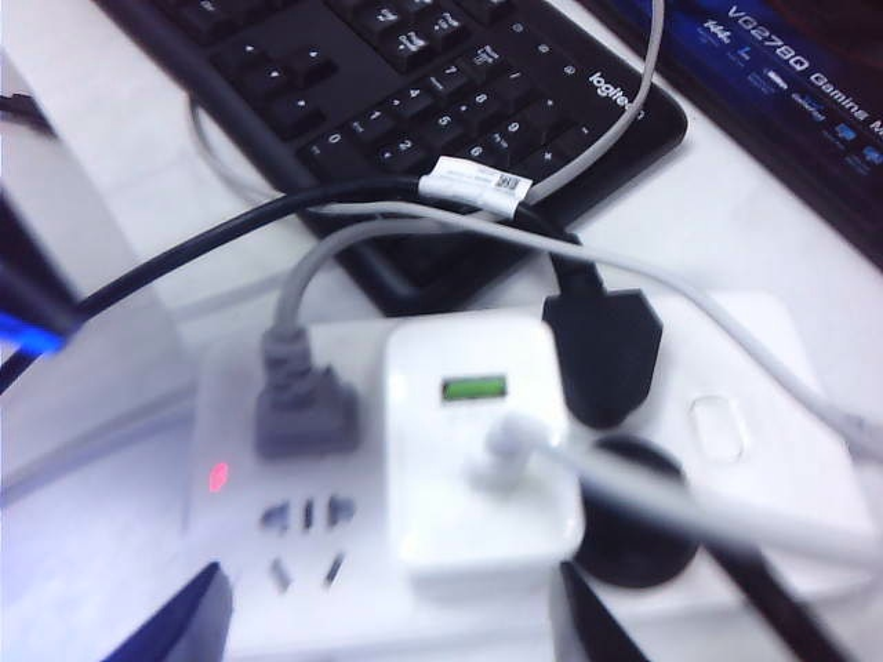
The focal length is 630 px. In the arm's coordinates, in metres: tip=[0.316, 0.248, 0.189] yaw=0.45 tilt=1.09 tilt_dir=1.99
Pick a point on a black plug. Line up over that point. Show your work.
Black plug: pixel (609, 331)
Going straight down, the gripper lands at: (392, 581)
Error right in the picture ≈ 0.054 m
Error up in the picture ≈ 0.073 m
Picture right, in the arm's axes = (cos(yaw), sin(yaw)) = (cos(0.45), sin(0.45)) = (0.900, 0.435)
Picture up, in the arm's axes = (-sin(yaw), cos(yaw)) = (-0.435, 0.900)
Move = error right × picture right + error up × picture up = 0.054 × (0.900, 0.435) + 0.073 × (-0.435, 0.900) = (0.017, 0.089) m
Goal = tip + move = (0.316, 0.248) + (0.017, 0.089) = (0.333, 0.337) m
Distance to move = √(0.017² + 0.089²) = 0.091 m
Lined up already (within 0.02 m)? 0.091 ≥ 0.02, so no
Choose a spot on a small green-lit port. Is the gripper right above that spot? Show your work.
Small green-lit port: pixel (467, 386)
Going straight down, the gripper lands at: (392, 581)
Error right in the picture ≈ 0.011 m
Error up in the picture ≈ 0.032 m
Picture right, in the arm's axes = (cos(yaw), sin(yaw)) = (cos(0.45), sin(0.45)) = (0.900, 0.435)
Picture up, in the arm's axes = (-sin(yaw), cos(yaw)) = (-0.435, 0.900)
Move = error right × picture right + error up × picture up = 0.011 × (0.900, 0.435) + 0.032 × (-0.435, 0.900) = (-0.004, 0.034) m
Goal = tip + move = (0.316, 0.248) + (-0.004, 0.034) = (0.312, 0.282) m
Distance to move = √((-0.004)² + 0.034²) = 0.034 m
Lined up (within 0.02 m)? 0.034 ≥ 0.02, so no
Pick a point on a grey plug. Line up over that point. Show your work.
Grey plug: pixel (305, 417)
Going straight down, the gripper lands at: (392, 581)
Error right in the picture ≈ -0.027 m
Error up in the picture ≈ 0.046 m
Picture right, in the arm's axes = (cos(yaw), sin(yaw)) = (cos(0.45), sin(0.45)) = (0.900, 0.435)
Picture up, in the arm's axes = (-sin(yaw), cos(yaw)) = (-0.435, 0.900)
Move = error right × picture right + error up × picture up = -0.027 × (0.900, 0.435) + 0.046 × (-0.435, 0.900) = (-0.044, 0.030) m
Goal = tip + move = (0.316, 0.248) + (-0.044, 0.030) = (0.272, 0.278) m
Distance to move = √((-0.044)² + 0.030²) = 0.053 m
Lined up already (within 0.02 m)? 0.053 ≥ 0.02, so no
